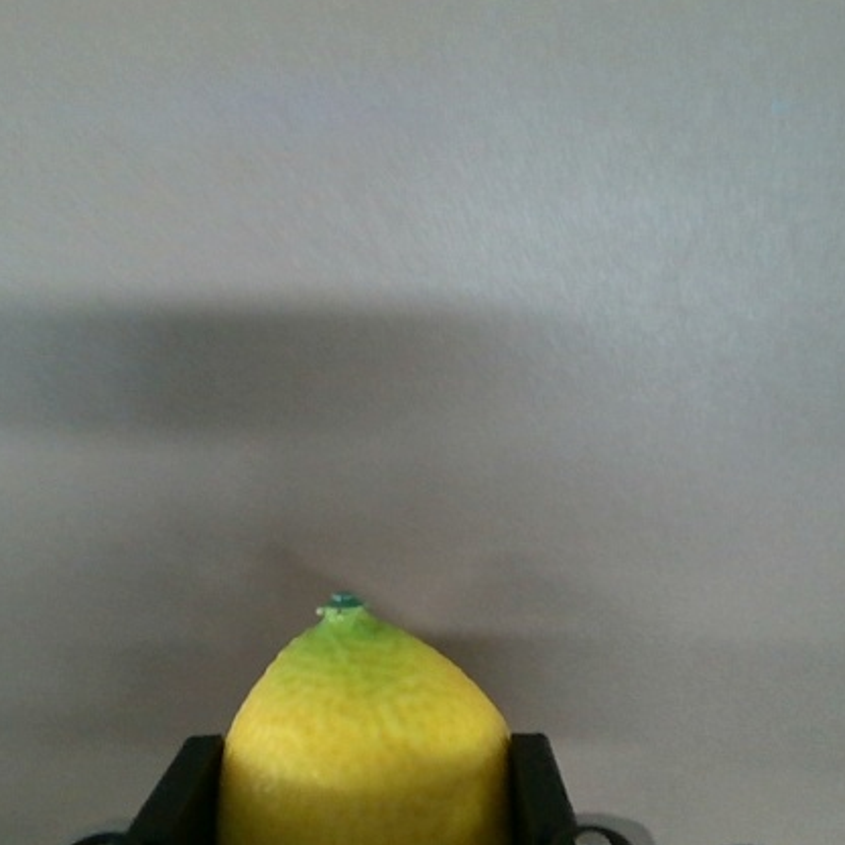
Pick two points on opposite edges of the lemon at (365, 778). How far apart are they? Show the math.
Actual size ≈ 5.0 cm
Endpoints: (222, 778), (506, 778)
Size in pixels = 506 - 222 = 284 px
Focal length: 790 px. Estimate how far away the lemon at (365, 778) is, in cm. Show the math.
Distance = focal length * actual size / size in pixels = 790 * 5.0 / 284 = 13.9 cm
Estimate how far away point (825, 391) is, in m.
0.19
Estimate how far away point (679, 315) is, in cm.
18.4
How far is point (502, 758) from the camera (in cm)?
14.5
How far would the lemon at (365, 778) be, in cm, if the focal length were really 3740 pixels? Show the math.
Distance = focal length * actual size / size in pixels = 3740 * 5.0 / 284 = 65.8 cm
